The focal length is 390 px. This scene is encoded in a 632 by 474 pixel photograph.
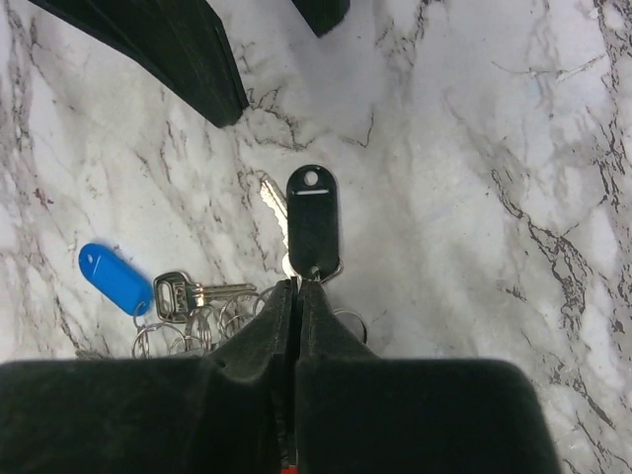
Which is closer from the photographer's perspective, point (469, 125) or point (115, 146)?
point (469, 125)

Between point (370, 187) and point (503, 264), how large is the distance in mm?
60

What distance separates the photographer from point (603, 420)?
0.14 metres

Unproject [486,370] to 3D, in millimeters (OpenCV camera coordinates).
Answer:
(14, 11, 32)

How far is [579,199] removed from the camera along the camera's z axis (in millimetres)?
142

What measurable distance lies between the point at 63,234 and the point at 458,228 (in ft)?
0.66

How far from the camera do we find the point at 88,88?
19.9 cm

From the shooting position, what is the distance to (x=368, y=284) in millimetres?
164

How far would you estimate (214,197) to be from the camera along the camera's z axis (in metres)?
0.18

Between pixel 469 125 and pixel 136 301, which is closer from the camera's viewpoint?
pixel 469 125

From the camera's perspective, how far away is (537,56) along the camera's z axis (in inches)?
5.67

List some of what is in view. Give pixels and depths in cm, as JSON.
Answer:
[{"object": "black tag", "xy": [312, 221], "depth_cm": 16.8}, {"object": "silver key", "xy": [188, 292], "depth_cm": 18.7}, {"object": "blue tag", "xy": [113, 277], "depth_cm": 19.6}]

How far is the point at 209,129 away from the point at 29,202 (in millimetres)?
119

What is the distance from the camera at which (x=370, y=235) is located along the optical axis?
16.3 centimetres

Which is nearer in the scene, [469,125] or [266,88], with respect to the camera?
[469,125]

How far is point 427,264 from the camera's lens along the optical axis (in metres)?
0.16

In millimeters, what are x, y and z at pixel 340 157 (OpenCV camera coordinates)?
(9, -35, 165)

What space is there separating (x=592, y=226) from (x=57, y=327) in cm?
26.0
